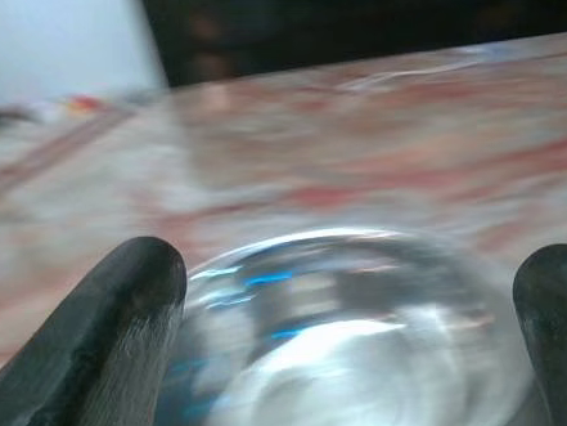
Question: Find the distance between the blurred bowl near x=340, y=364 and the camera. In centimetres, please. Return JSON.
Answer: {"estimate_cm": 21.1}

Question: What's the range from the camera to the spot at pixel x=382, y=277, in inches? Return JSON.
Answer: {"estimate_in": 8.6}

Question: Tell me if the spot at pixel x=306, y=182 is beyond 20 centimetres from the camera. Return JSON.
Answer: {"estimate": true}

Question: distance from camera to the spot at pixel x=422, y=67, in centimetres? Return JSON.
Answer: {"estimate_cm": 76.7}

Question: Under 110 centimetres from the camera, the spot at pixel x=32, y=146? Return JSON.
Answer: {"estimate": true}

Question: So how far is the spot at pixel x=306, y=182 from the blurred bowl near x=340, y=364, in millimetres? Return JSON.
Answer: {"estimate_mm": 248}

